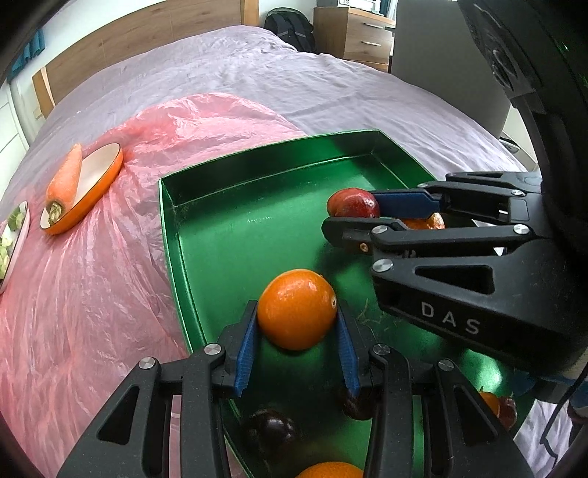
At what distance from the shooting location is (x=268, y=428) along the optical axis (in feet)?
0.25

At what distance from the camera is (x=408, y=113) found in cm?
30.5

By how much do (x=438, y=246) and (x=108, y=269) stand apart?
0.675ft

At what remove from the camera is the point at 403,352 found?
0.12 metres

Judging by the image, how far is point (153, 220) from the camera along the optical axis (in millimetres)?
157

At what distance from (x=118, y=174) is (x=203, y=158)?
0.419ft

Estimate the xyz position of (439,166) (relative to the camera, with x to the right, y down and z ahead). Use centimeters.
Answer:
(17.4, -9.9, 21.8)

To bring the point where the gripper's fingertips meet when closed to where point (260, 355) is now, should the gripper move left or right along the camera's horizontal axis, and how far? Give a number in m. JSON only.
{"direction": "left", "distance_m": 0.019}

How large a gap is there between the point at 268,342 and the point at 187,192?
0.13 m

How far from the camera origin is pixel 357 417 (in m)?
0.08

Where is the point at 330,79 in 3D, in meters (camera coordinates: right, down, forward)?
(0.079, -0.370, 0.391)

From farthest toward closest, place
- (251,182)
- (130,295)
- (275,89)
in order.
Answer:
(275,89) > (251,182) > (130,295)

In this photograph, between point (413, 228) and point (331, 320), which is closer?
point (331, 320)

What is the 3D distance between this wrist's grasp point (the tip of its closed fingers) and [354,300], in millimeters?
38

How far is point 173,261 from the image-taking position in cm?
11.7

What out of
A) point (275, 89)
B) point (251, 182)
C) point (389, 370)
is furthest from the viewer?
point (275, 89)

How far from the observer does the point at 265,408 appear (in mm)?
97

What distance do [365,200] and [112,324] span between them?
185 mm

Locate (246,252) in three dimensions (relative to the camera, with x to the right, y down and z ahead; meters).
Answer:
(-0.033, 0.003, 0.149)

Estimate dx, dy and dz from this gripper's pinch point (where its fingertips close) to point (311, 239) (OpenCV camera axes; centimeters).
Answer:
(1.2, -4.1, 2.7)

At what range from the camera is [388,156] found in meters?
0.20

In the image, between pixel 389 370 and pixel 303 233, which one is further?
pixel 303 233

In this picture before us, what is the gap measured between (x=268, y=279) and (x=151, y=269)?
0.08 metres

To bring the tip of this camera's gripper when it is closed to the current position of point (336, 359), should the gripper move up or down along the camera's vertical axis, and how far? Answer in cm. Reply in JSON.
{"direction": "down", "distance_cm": 2.7}

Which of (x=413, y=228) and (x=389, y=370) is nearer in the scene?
(x=389, y=370)

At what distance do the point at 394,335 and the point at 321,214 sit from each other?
0.333 feet

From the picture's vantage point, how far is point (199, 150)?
204 millimetres
